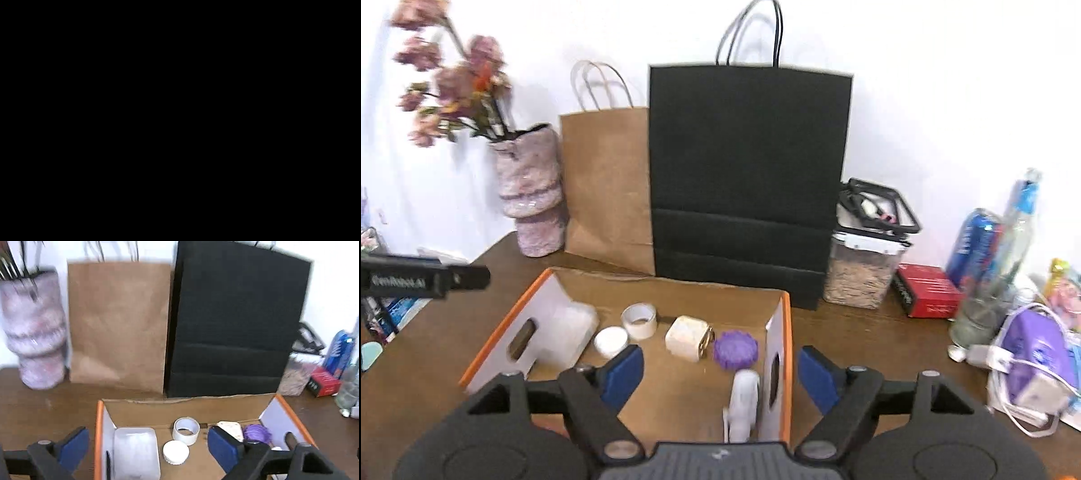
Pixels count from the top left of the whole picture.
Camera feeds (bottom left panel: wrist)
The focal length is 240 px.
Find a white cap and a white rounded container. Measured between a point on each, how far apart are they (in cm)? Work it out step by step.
White cap: at (175, 451), depth ~ 35.7 cm
White rounded container: at (136, 455), depth ~ 32.5 cm
Difference in the image plane ~ 5.8 cm
Depth difference = 35.7 - 32.5 = 3.2 cm
Distance = sqrt(difference in the image plane**2 + depth difference**2) = sqrt(5.8**2 + 3.2**2) = 6.6 cm
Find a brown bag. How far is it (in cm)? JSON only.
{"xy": [118, 321], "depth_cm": 44.9}
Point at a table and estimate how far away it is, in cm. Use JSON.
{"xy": [22, 394], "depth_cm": 46.4}
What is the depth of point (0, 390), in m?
0.465
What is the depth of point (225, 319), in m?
0.404
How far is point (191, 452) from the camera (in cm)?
37.5
